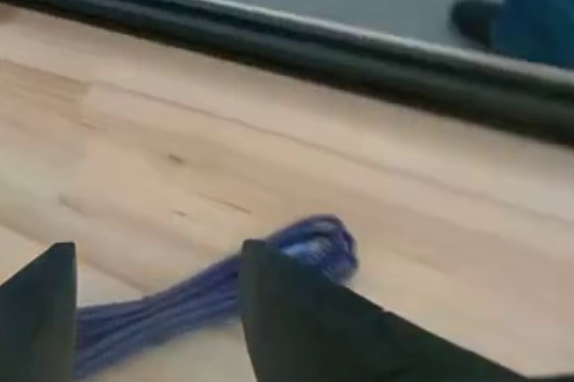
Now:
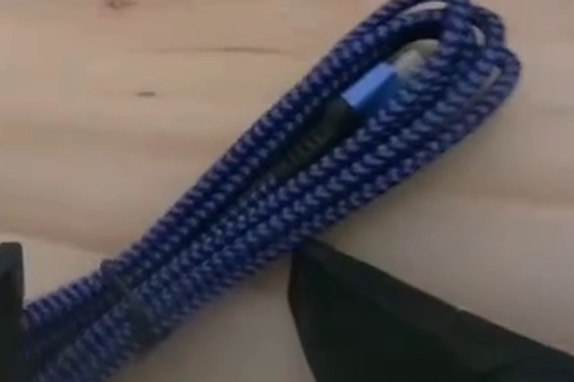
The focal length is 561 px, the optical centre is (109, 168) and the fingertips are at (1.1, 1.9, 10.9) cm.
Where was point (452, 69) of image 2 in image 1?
[332, 256]
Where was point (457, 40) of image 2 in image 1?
[337, 243]
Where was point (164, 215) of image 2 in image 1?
[182, 282]
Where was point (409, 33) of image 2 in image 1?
[316, 233]
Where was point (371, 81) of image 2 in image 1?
[296, 248]
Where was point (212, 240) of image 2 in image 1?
[205, 299]
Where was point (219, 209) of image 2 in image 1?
[210, 287]
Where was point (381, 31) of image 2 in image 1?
[305, 229]
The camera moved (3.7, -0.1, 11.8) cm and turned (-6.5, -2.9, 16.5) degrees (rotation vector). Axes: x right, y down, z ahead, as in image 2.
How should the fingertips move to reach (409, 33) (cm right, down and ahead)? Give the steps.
Match in image 1: (316, 233)
Lens distortion: too large to triangulate
Estimated depth ≈ 10.4 cm
Right of the camera = (x - centre x) · depth / focal length = (409 - 109) · 10.4 / 561 = 5.6 cm
Down from the camera = (y - centre y) · depth / focal length = (33 - 168) · 10.4 / 561 = -2.5 cm
Offset = (right, down, depth) - fingertips = (5.6, -2.5, 10.4) - (1.1, 1.9, 10.9) = (4.5, -4.4, -0.5) cm
Would closing now pinch that exact spot? no
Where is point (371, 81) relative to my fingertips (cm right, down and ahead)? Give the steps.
Match in image 1: (296, 248)
Lens distortion: small
With the camera's turn undone = (296, 248) rotated by (6.5, 2.9, -16.5) degrees = (333, 124)
Shift in y = 124 - 81 = 43 px
Pixels from centre = 124 - 168 = -44 px
Depth = (focal length · move down - pixels from centre · move ahead) / shift = (561 · (-0.1) - (-44) · 11.8) / 43 = (-56.1 - (-519.2)) / 43 = 463.1 / 43 = 10.8 cm
Right of the camera = (x - centre x) · depth / focal length = (371 - 109) · 10.8 / 561 = 5.0 cm
Down from the camera = (y - centre y) · depth / focal length = (81 - 168) · 10.8 / 561 = -1.7 cm
Offset = (right, down, depth) - fingertips = (5.0, -1.7, 10.8) - (1.1, 1.9, 10.9) = (3.9, -3.6, -0.1) cm
Would closing now pinch that exact spot? no
